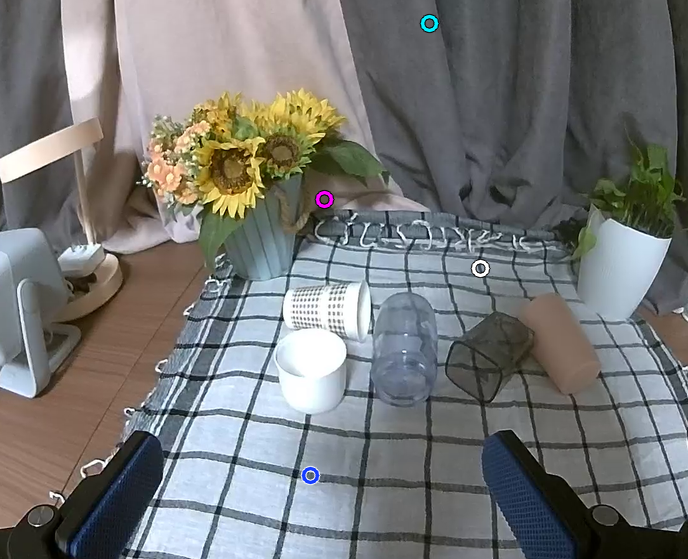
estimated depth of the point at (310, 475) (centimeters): 31
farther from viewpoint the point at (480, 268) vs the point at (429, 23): point at (480, 268)
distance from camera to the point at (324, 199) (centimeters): 66
